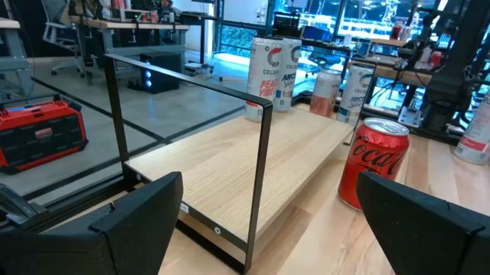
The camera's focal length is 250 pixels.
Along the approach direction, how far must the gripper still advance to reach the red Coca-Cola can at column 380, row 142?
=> 19.6 cm
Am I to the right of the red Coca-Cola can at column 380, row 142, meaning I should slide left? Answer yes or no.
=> No
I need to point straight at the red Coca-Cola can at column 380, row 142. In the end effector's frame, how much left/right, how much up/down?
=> Right 15.7 cm, down 5.3 cm
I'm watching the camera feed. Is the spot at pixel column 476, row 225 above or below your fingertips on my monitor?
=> Below
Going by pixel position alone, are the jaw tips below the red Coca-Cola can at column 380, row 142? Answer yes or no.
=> Yes
